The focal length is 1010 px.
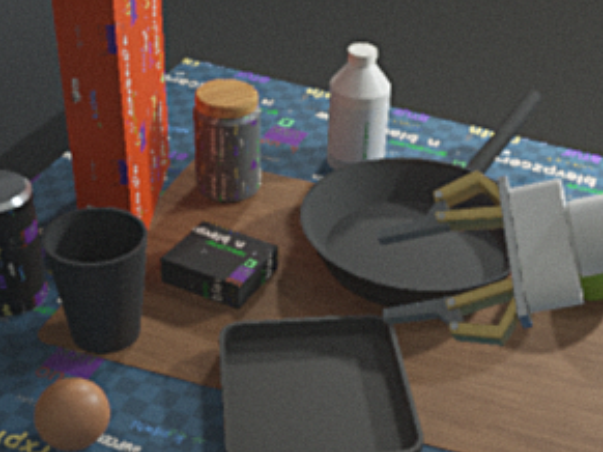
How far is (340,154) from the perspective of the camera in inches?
45.83

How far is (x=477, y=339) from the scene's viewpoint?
1.896 ft

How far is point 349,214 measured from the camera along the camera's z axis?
109.4 centimetres

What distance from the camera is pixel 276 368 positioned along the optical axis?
2.923ft

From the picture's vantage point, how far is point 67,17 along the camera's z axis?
0.875 meters

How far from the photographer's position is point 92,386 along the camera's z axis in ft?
2.630

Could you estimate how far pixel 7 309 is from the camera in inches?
36.82

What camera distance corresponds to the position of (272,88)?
4.408 ft

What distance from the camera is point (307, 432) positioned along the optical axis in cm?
82.7
